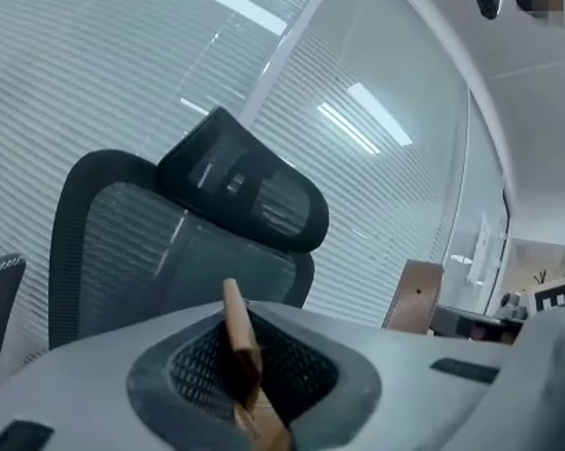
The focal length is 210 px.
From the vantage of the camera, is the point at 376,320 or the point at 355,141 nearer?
the point at 355,141

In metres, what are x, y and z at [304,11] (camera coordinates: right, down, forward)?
(0.098, -0.654, 0.457)

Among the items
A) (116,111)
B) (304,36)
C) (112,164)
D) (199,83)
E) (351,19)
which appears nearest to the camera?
(112,164)

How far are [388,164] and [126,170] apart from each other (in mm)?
753

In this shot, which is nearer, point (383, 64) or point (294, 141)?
point (294, 141)

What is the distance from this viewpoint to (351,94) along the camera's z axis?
1.903 ft

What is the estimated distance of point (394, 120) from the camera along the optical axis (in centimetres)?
68.4

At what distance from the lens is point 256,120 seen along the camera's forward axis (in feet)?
1.490

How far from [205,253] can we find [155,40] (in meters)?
0.501

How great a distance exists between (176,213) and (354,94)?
0.638m

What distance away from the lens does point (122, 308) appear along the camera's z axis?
226mm

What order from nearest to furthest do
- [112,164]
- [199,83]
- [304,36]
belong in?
[112,164]
[199,83]
[304,36]

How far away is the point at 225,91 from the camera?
1.350 ft

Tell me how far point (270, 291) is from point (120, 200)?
1.070 feet

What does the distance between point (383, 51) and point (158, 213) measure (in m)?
0.970

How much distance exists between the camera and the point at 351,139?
0.595 metres

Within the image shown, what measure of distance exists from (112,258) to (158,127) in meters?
0.296

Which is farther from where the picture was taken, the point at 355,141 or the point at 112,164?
the point at 355,141

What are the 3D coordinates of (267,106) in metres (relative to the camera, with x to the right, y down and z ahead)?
(-0.031, -0.292, 0.462)

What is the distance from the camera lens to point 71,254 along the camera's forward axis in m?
0.173

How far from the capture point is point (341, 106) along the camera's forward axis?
566mm

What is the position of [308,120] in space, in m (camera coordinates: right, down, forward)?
(0.077, -0.279, 0.520)

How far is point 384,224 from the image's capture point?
70.3 centimetres
